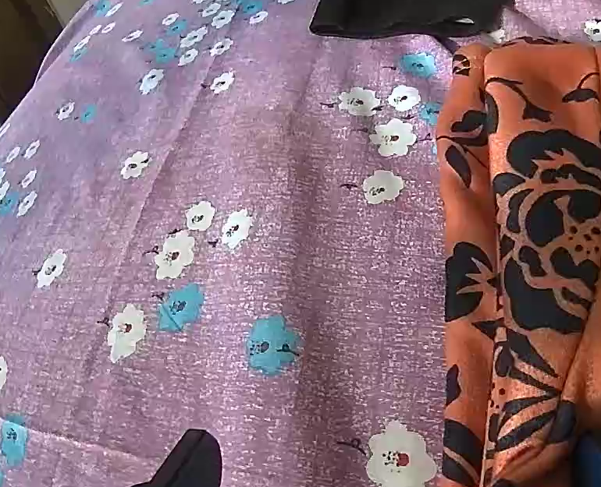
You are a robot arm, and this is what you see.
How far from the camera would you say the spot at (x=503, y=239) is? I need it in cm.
Approx. 12 cm
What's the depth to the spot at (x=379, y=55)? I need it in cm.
Approx. 27 cm
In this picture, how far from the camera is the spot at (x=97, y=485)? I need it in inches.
Approx. 6 in
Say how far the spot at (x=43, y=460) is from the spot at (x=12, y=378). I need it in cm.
Approx. 6 cm
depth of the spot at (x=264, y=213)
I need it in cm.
Approx. 21 cm
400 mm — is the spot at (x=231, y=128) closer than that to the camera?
Yes
